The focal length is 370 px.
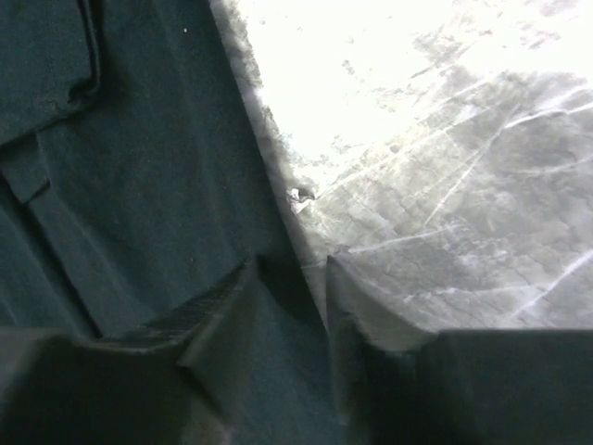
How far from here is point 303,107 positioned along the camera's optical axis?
0.420 ft

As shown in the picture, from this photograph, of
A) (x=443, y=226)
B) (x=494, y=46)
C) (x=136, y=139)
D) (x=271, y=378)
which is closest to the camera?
(x=494, y=46)

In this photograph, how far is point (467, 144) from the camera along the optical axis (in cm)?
11.3

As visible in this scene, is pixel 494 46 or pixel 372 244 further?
pixel 372 244

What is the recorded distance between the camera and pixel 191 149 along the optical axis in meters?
0.146

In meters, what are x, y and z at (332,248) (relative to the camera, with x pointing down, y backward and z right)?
(0.011, -0.147, 0.011)

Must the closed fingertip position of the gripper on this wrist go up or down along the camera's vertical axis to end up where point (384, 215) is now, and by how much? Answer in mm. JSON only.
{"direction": "up", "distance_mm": 20}

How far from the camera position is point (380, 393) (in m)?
0.053

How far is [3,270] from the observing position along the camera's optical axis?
0.791ft

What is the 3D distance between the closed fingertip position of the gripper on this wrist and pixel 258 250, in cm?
1.6

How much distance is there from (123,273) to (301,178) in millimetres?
120

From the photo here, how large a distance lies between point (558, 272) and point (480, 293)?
0.025 m

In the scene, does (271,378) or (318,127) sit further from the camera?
(271,378)

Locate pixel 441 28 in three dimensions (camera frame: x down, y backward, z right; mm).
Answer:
(-55, -103, 39)

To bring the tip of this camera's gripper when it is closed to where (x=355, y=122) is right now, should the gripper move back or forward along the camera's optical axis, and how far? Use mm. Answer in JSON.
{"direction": "back", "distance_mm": 26}

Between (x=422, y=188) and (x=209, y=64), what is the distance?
8.5cm

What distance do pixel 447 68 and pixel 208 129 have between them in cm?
8.5

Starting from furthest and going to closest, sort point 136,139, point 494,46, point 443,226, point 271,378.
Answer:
point 271,378 > point 136,139 > point 443,226 > point 494,46

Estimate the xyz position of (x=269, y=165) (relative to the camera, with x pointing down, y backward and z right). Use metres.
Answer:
(-0.022, -0.142, -0.014)

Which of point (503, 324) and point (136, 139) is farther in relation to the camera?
point (136, 139)

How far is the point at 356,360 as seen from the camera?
55 millimetres

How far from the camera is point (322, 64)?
120mm

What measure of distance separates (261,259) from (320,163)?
0.049 meters

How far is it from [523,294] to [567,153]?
0.050 metres

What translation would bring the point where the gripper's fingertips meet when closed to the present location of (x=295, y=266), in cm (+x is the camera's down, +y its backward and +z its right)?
(0.1, -0.3, 0.2)

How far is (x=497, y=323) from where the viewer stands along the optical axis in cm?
13.3

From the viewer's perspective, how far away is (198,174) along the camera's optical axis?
0.150 meters
